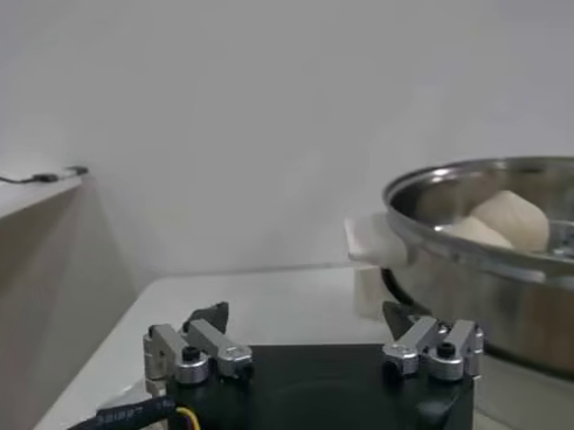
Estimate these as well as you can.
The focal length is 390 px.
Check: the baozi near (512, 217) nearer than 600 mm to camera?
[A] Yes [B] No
[A]

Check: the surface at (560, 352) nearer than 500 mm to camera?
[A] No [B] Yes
[B]

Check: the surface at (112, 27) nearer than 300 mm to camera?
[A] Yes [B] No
[B]

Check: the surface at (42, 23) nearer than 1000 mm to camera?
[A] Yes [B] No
[A]

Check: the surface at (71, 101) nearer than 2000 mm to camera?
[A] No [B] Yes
[B]

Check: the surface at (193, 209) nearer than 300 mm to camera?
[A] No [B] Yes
[A]

